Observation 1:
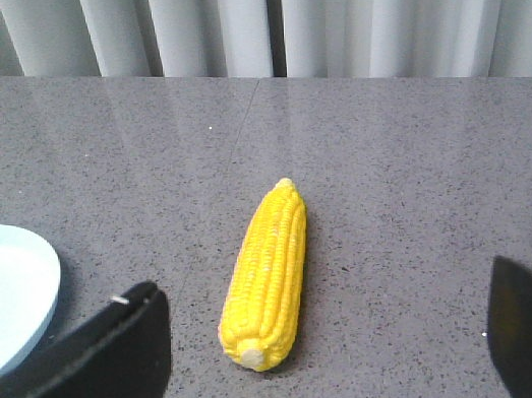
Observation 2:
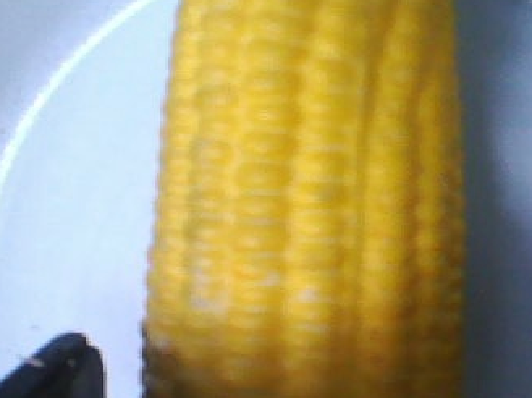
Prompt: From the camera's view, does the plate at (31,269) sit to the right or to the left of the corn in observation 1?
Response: left

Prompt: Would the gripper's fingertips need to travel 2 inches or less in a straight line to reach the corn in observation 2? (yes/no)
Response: yes

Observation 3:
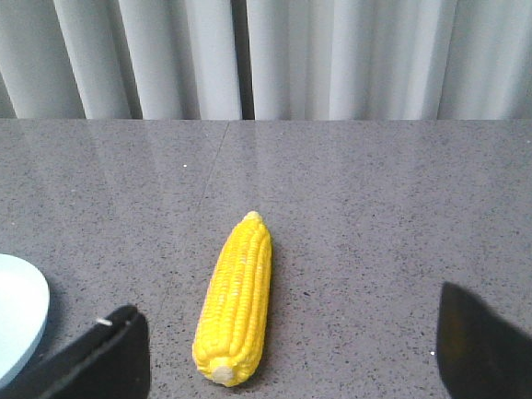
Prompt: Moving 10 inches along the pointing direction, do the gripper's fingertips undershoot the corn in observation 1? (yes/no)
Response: no

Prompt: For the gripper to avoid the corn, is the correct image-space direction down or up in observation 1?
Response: up

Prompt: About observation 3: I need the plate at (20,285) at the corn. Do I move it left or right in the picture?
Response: right

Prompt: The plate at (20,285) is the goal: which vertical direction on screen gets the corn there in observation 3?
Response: up

